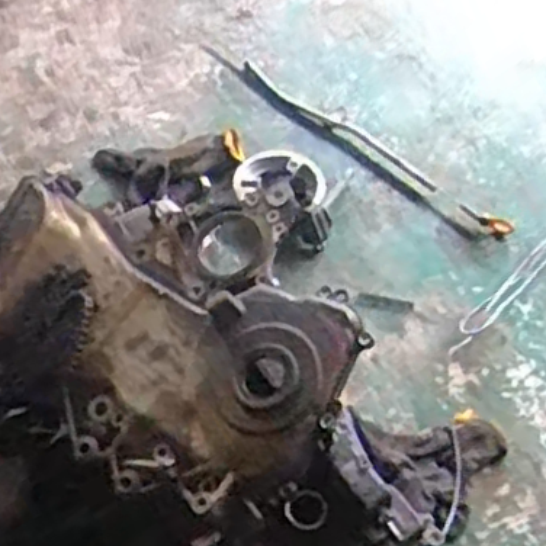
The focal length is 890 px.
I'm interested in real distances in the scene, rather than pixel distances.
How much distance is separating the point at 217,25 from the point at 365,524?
0.909 meters

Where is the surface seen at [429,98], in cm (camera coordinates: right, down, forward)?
(22.3, -25.0, 126.2)

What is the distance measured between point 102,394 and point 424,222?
49.1 centimetres

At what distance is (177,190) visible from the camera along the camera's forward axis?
1178 millimetres

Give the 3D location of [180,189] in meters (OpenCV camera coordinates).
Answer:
(-0.122, -0.111, 1.180)

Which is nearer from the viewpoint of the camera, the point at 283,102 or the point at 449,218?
the point at 449,218

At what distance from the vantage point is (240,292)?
832 mm

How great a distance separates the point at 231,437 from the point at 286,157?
0.484 metres

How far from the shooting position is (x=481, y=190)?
1.180m

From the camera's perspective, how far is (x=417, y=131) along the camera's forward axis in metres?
1.239

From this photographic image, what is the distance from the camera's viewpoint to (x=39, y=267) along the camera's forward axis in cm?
89.5

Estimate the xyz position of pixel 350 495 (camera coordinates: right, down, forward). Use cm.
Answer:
(6.7, 19.1, 77.5)

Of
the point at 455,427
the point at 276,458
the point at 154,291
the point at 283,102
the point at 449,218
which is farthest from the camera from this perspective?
the point at 283,102

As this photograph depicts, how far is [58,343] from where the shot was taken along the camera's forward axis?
87.1 centimetres

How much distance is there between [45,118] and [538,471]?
0.810 metres

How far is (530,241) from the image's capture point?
1090 millimetres

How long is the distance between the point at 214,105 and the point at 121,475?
0.638 metres

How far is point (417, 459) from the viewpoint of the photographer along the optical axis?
3.181ft

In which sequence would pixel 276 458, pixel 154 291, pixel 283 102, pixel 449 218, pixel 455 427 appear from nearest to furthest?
pixel 276 458 → pixel 154 291 → pixel 455 427 → pixel 449 218 → pixel 283 102

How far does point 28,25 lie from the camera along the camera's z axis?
1387 millimetres

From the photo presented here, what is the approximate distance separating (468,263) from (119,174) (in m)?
0.479

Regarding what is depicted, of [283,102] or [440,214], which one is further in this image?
[283,102]

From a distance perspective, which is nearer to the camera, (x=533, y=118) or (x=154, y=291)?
(x=154, y=291)
